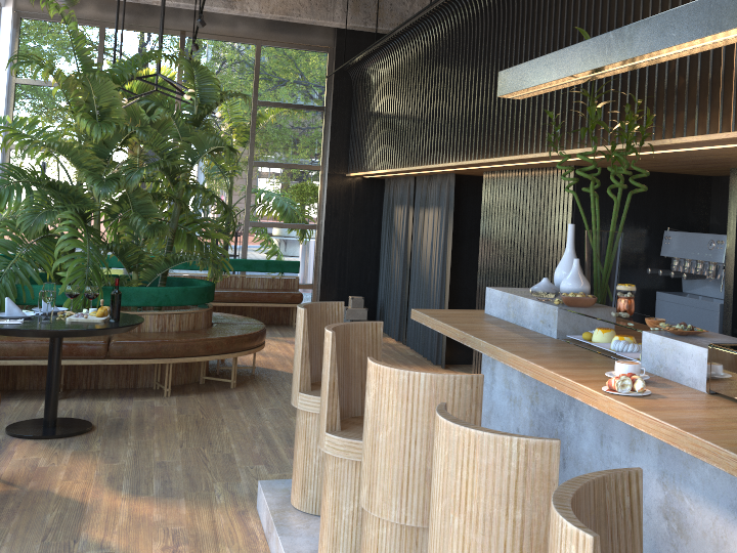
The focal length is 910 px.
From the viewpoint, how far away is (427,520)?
2.94m

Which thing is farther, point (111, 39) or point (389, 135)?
point (111, 39)

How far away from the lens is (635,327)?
3618mm

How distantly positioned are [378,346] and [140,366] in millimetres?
4444

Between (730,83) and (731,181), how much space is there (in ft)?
6.70

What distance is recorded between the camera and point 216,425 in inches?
271

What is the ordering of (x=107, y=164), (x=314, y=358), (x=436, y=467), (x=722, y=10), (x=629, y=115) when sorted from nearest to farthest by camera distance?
(x=436, y=467), (x=722, y=10), (x=629, y=115), (x=314, y=358), (x=107, y=164)

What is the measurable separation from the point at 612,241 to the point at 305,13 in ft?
26.2

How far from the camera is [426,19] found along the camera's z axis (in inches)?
340

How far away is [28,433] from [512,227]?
3991 mm

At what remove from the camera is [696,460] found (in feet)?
10.3

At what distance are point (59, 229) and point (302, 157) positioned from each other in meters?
5.25

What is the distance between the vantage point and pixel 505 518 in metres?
2.14

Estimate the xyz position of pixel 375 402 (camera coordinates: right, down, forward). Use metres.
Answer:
(0.03, 0.41, 3.05)

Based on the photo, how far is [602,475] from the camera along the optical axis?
1.83 m

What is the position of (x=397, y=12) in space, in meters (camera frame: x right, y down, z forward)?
(0.36, -3.48, 11.81)

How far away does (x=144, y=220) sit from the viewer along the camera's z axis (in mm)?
8149

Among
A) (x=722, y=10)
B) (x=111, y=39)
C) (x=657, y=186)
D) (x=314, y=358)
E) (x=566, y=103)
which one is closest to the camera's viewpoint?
(x=722, y=10)

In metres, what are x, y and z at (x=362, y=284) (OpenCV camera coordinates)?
(-0.07, 0.10, 12.69)

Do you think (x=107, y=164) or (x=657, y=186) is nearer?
(x=657, y=186)

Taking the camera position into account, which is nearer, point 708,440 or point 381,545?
point 708,440

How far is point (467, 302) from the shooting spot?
385 inches

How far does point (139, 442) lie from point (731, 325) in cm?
397
